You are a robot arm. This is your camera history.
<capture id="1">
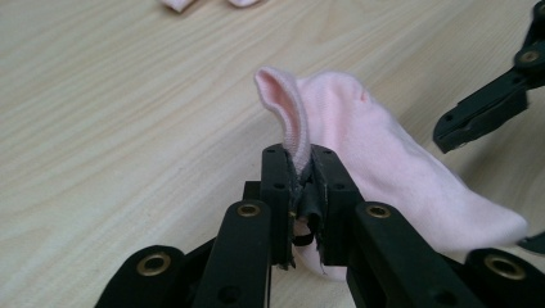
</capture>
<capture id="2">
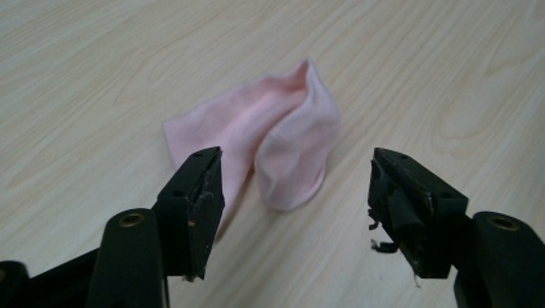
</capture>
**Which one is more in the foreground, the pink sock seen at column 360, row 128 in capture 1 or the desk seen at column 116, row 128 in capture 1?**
The pink sock is the nearer one.

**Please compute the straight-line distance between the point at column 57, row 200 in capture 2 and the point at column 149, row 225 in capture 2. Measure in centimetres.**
Just about 12.7 cm.

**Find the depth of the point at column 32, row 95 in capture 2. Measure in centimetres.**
I'd estimate 17.5 cm.

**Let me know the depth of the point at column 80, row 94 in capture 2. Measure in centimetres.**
It's about 17.8 cm away.

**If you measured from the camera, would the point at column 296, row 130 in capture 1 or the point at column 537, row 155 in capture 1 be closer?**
The point at column 296, row 130 in capture 1 is nearer.

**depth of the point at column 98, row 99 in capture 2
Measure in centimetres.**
Close to 17.8 cm.

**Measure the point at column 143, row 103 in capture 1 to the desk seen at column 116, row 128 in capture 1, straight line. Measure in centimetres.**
2.2 cm

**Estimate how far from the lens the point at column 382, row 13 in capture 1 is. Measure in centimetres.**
It's about 23.0 cm away.

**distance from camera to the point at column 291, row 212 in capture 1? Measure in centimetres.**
Somewhere near 8.0 cm.

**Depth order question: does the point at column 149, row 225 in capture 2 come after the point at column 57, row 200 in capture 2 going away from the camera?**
no

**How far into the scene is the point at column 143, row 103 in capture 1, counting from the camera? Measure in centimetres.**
About 17.2 cm.

